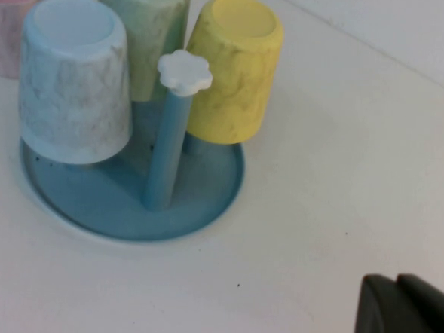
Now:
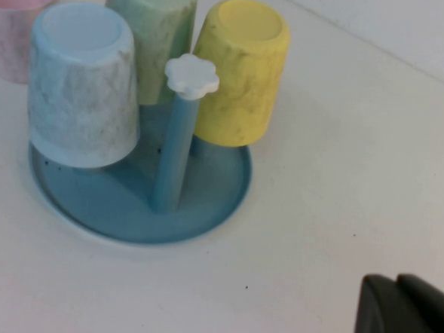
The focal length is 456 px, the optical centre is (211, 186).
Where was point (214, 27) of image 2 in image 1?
[207, 23]
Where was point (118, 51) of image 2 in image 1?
[111, 46]
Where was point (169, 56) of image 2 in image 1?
[162, 52]
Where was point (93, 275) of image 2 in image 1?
[84, 272]
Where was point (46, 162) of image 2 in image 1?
[37, 158]
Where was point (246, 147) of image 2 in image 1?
[239, 145]
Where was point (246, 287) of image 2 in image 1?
[239, 285]
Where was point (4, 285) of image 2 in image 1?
out of view
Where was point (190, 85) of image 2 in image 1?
[183, 81]
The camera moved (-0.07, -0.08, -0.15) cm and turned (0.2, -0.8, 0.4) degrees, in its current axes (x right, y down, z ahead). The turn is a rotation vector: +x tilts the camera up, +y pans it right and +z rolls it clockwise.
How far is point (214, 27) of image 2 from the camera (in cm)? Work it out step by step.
Same point in image 1: (207, 23)
Lens distortion: small
Corrected for the turn = (207, 23) rotated by (-0.2, 0.8, -0.4) degrees = (212, 25)
Shift in x = 212 - 214 = -2 px, too small to triangulate
Depth ≈ 29.9 cm
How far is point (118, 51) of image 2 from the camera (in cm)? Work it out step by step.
Same point in image 1: (111, 46)
Lens distortion: small
Corrected for the turn = (111, 46) rotated by (-0.2, 0.8, -0.4) degrees = (117, 49)
Shift in y = 49 - 51 = -2 px, too small to triangulate
Depth ≈ 26.1 cm
